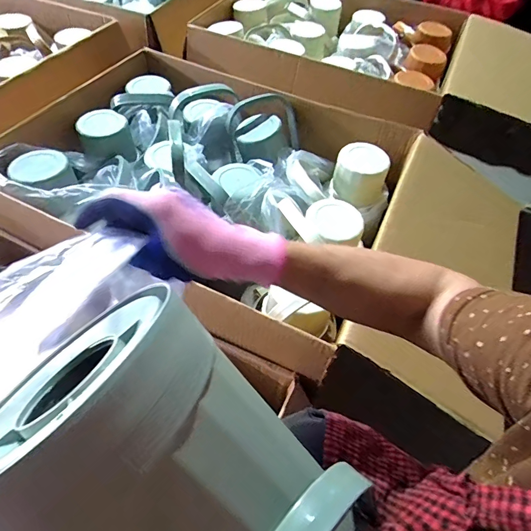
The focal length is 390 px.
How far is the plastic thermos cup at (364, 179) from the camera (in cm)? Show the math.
Opposite edges: (371, 144), (353, 206)
Physical span ≈ 13.1 cm
Span in the image = √((371 − 353)² + (206 − 144)²) = 65 px
Distance from the camera = focal length × physical span ÷ span in the image = 390 × 13.1 ÷ 65 = 78.6 cm
